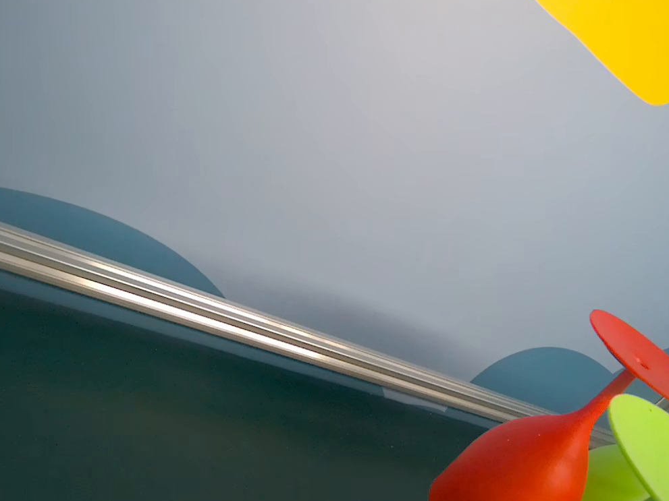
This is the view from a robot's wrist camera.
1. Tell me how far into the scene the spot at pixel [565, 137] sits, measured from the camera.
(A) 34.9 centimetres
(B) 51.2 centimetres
B
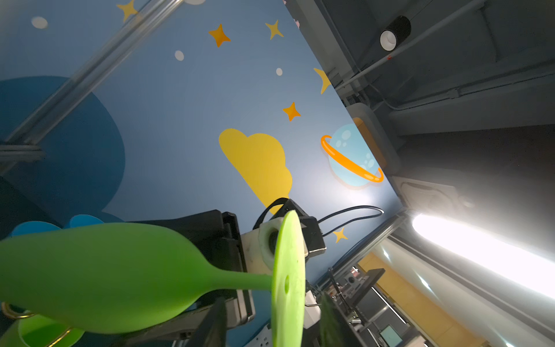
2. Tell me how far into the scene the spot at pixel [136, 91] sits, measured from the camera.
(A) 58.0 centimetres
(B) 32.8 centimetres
A
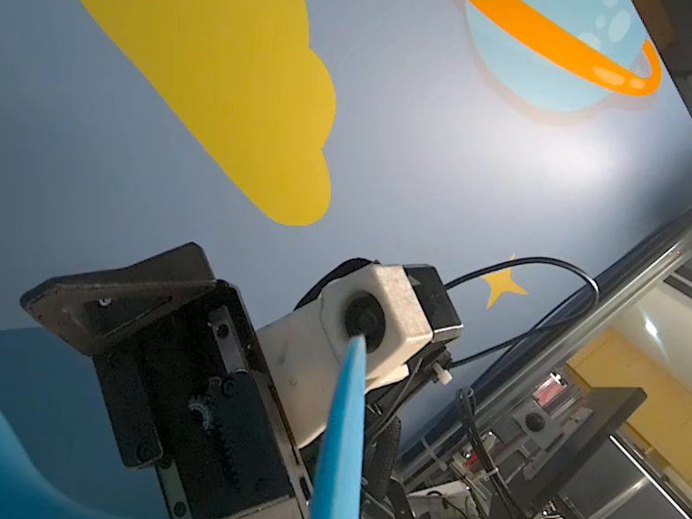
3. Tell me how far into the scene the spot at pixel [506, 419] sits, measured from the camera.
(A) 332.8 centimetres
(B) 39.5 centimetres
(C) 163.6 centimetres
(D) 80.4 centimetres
D
